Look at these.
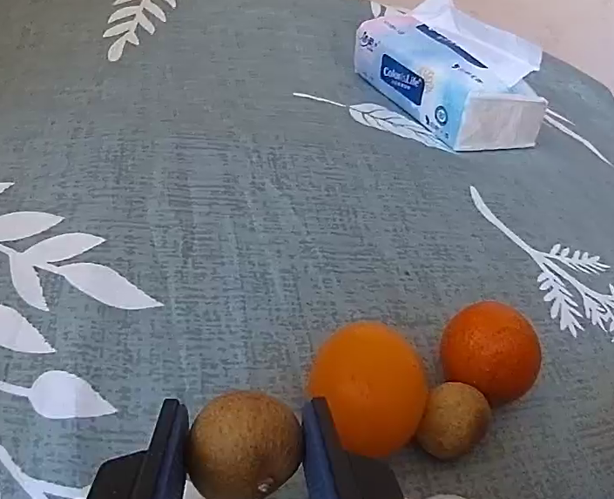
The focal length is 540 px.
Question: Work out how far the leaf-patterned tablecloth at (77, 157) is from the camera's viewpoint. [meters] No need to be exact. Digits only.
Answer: 0.25

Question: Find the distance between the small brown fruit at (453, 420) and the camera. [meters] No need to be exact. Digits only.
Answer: 0.16

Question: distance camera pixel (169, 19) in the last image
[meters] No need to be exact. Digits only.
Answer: 0.39

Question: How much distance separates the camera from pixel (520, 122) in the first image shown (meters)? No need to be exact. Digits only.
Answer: 0.35

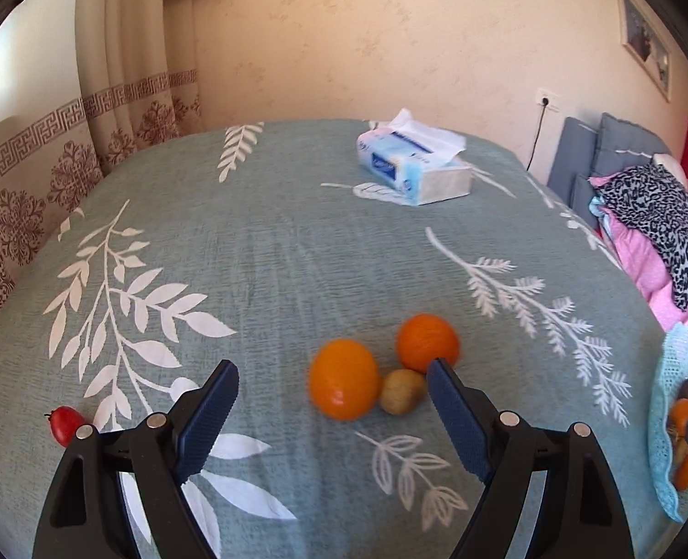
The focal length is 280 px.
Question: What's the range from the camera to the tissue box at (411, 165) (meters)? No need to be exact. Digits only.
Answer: 0.27

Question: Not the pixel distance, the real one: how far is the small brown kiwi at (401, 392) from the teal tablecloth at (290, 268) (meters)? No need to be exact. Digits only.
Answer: 0.13

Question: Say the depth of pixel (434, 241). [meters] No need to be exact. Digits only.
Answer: 0.25

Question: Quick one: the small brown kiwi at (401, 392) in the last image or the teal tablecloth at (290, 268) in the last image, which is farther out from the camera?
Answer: teal tablecloth

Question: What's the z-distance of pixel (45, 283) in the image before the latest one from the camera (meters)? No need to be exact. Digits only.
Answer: 0.18

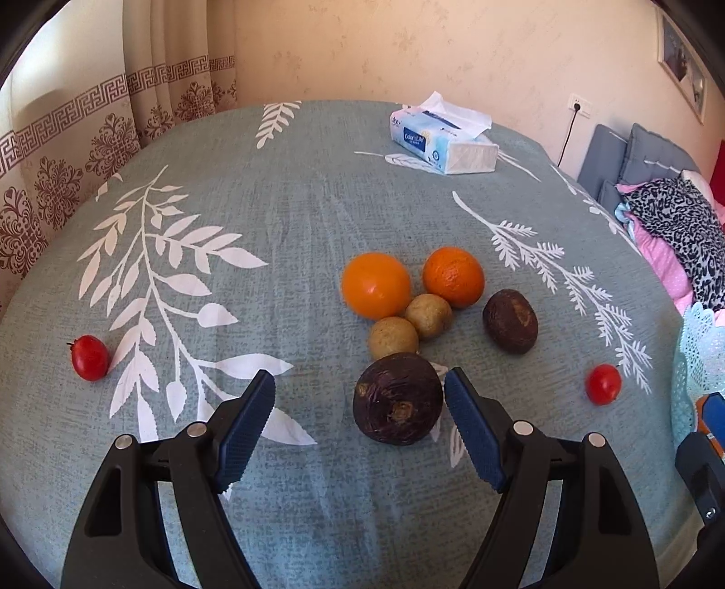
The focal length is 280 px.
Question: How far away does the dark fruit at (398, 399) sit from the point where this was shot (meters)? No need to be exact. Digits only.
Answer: 0.11

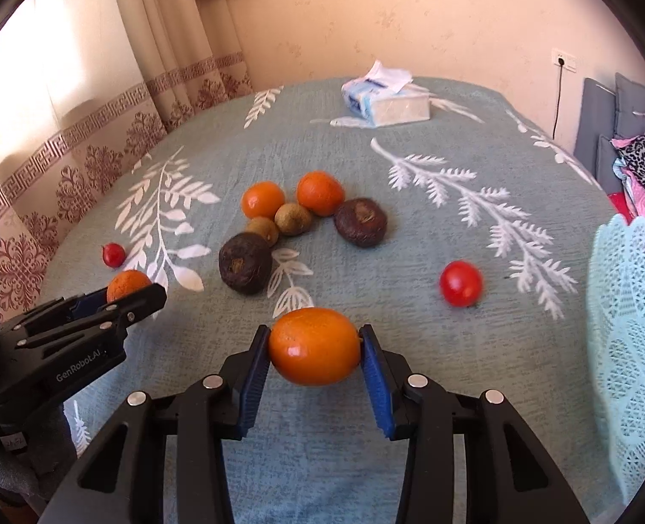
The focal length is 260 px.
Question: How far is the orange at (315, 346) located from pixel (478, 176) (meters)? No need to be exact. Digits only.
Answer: 0.24

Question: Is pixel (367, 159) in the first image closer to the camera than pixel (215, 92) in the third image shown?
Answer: Yes.

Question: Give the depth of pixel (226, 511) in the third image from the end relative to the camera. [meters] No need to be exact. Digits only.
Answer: 0.10

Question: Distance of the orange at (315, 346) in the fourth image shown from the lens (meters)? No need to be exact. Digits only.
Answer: 0.10

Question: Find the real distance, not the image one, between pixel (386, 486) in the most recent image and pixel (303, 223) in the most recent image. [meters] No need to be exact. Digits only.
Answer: 0.18

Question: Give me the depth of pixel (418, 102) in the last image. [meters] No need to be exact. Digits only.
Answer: 0.30

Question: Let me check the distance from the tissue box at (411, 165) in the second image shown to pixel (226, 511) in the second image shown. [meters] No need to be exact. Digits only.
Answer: 0.32

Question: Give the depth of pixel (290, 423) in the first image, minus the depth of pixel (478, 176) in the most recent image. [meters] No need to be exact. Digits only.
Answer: -0.11

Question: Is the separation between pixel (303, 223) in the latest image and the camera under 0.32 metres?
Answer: Yes.

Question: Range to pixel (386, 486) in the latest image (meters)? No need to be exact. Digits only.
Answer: 0.08

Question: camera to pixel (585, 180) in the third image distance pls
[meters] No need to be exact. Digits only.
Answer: 1.04

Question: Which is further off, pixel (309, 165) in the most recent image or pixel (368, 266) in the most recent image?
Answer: pixel (309, 165) in the most recent image

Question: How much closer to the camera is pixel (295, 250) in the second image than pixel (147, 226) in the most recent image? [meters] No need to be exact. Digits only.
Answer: 0.03

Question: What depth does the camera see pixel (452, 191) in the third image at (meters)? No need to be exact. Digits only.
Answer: 0.26

